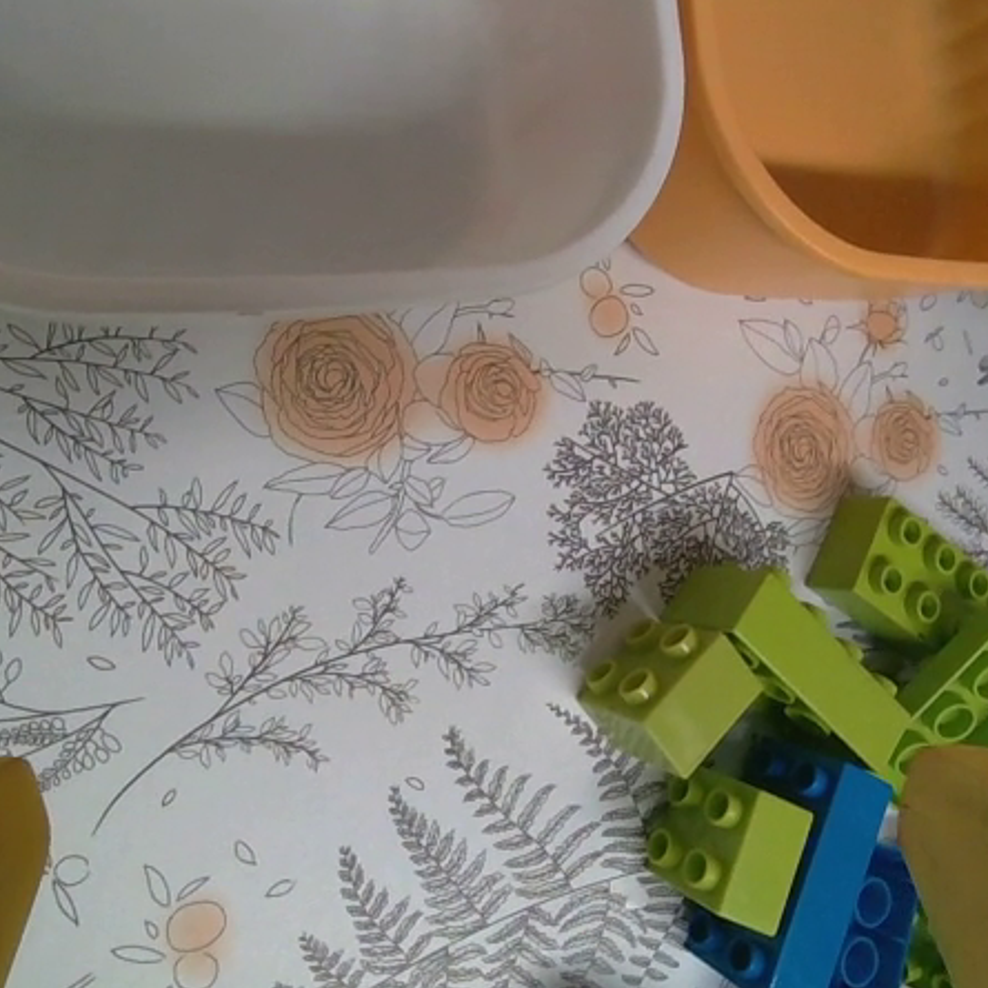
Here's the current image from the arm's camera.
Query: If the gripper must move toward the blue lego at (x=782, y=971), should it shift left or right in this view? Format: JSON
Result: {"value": "right"}
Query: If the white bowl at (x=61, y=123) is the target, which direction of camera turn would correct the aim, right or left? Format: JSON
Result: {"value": "left"}
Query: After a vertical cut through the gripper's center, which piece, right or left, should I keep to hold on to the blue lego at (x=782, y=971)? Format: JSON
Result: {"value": "right"}
